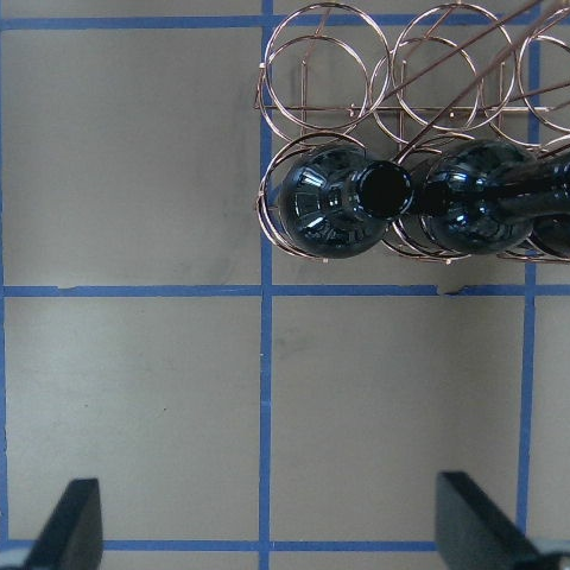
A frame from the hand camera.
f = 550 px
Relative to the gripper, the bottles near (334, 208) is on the right.
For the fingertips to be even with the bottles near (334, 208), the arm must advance 15 centimetres.
